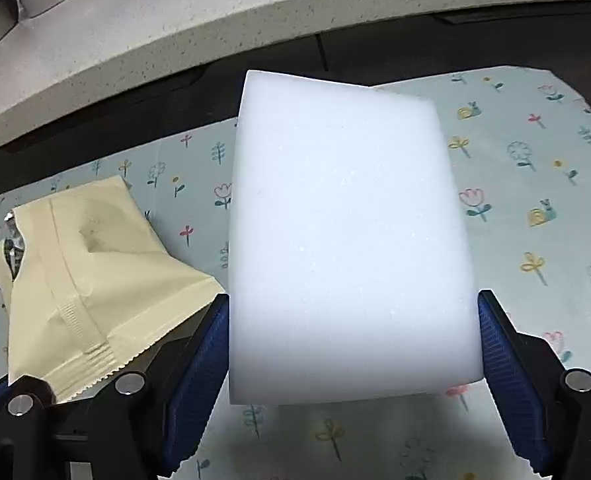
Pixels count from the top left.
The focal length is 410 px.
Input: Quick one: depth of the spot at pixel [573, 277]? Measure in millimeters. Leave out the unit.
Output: 179
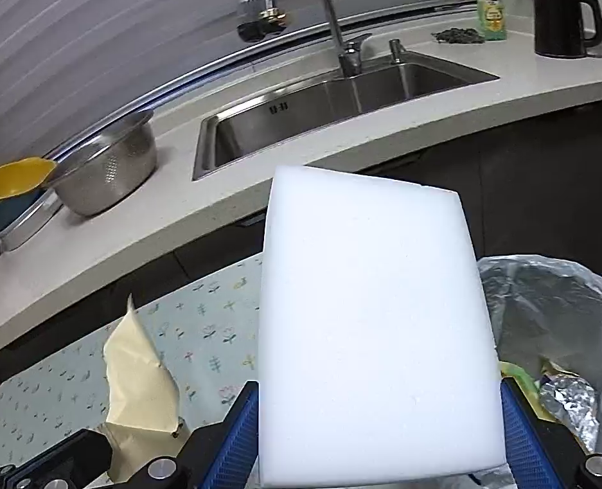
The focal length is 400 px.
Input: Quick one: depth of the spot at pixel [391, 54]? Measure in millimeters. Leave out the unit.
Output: 969
